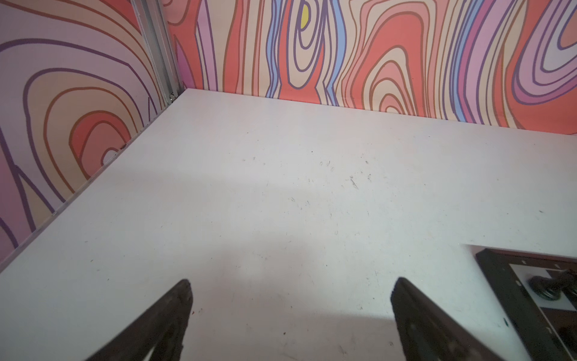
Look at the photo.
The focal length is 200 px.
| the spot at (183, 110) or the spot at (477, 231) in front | the spot at (477, 231) |
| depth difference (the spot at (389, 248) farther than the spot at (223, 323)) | 5 centimetres |
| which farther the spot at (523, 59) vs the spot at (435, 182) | the spot at (523, 59) |
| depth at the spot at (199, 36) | 39 centimetres |
